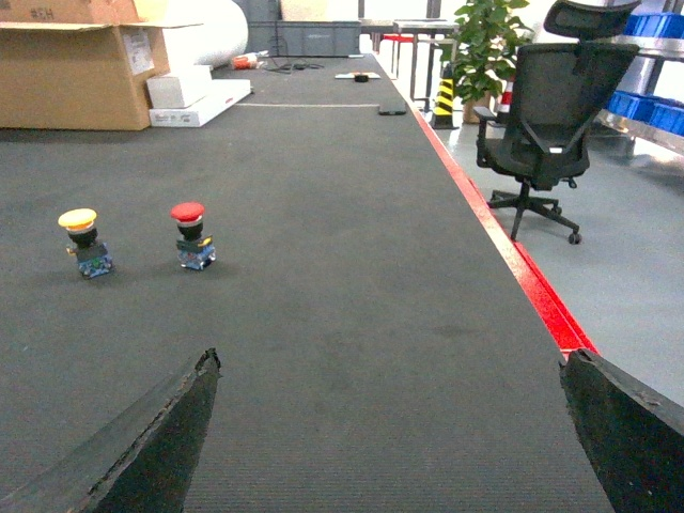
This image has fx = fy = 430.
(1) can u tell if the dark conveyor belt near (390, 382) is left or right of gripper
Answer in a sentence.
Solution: Compared with the jaws, the dark conveyor belt near (390, 382) is off to the right.
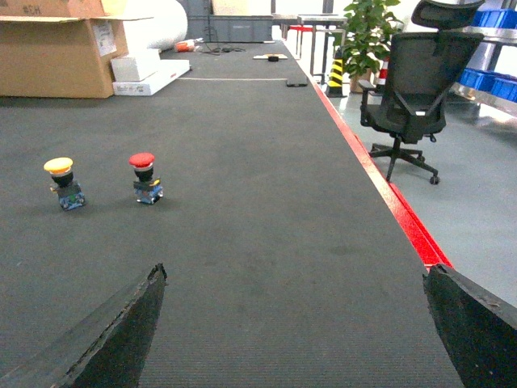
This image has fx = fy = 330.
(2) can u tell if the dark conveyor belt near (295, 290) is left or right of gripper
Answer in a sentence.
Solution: Compared with the jaws, the dark conveyor belt near (295, 290) is off to the right.
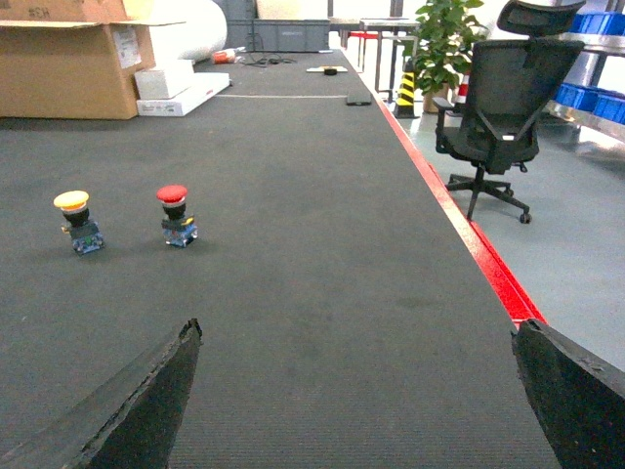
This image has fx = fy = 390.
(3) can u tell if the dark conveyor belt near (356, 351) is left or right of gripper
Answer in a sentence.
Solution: Compared with the jaws, the dark conveyor belt near (356, 351) is off to the right.
